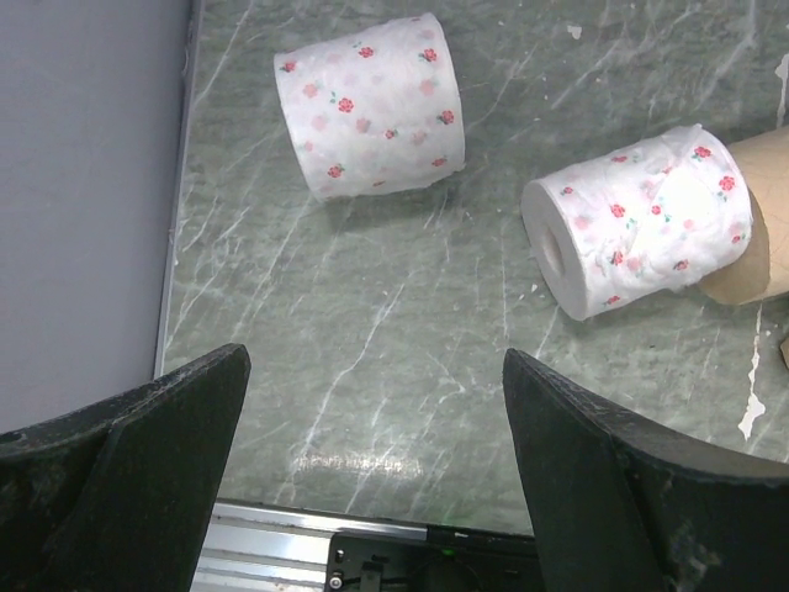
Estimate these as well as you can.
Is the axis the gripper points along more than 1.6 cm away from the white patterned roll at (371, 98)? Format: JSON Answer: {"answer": true}
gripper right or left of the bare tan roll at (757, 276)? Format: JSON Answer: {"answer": "left"}
